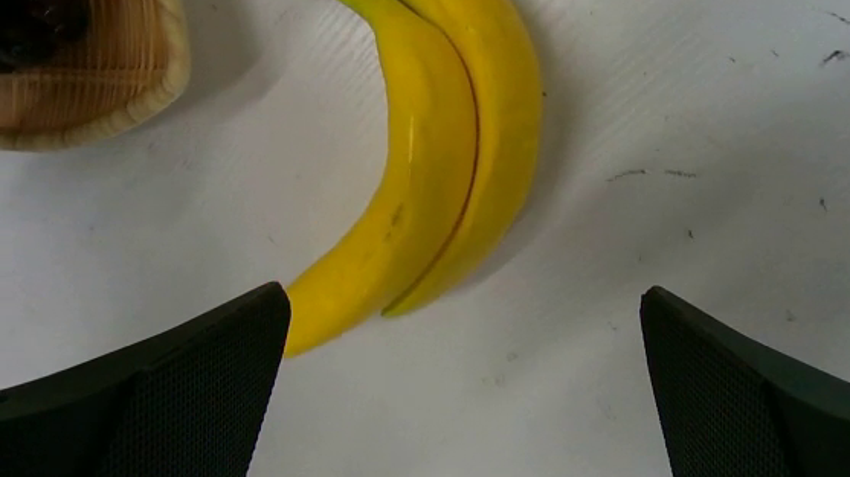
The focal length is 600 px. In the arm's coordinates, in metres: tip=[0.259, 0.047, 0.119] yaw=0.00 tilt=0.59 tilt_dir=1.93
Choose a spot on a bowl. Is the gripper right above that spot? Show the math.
Bowl: pixel (107, 83)
Going straight down, the gripper lands at: (518, 212)
Error right in the image ≈ -0.185 m
Error up in the image ≈ 0.040 m
Image right, in the arm's axes = (cos(yaw), sin(yaw)) = (cos(0.00), sin(0.00)) = (1.000, 0.000)
Image up, in the arm's axes = (-sin(yaw), cos(yaw)) = (0.000, 1.000)
Move = error right × image right + error up × image up = -0.185 × (1.000, 0.000) + 0.040 × (0.000, 1.000) = (-0.185, 0.040) m
Goal = tip + move = (0.259, 0.047) + (-0.185, 0.040) = (0.074, 0.087) m
Length of the move = √((-0.185)² + 0.040²) = 0.189 m
Lined up (within 0.02 m)? 0.189 ≥ 0.02, so no
